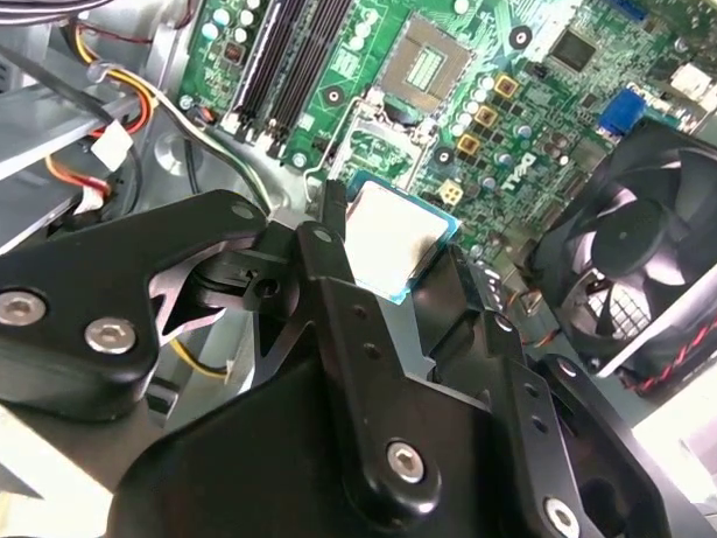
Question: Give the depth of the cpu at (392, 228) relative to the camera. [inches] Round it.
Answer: 6 in

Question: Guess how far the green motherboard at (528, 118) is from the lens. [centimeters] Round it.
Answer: 27 cm

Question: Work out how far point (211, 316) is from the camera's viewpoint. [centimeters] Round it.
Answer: 10 cm

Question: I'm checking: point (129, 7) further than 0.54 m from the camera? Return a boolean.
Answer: false

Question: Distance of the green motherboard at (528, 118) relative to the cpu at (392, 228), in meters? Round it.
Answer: 0.17 m

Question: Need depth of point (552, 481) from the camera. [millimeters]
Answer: 73 mm

